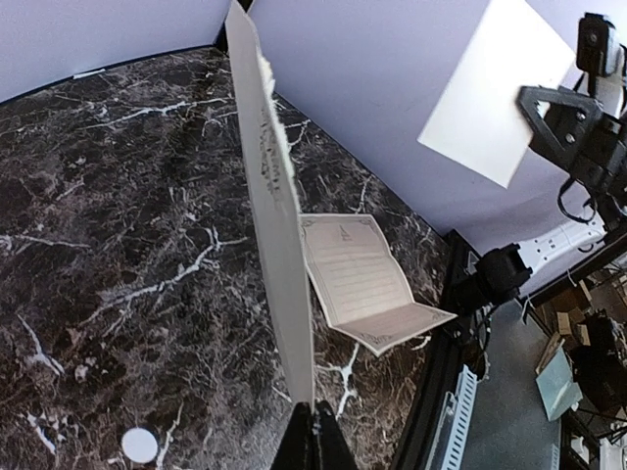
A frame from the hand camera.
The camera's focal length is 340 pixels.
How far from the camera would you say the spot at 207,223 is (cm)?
About 40.3 cm.
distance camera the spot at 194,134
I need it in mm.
About 480 mm.
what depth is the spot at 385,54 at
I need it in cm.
About 60.7 cm.
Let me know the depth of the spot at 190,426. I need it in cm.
About 26.3 cm.
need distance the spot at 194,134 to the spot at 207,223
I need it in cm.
About 16.7 cm.
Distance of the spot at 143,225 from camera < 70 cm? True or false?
True.
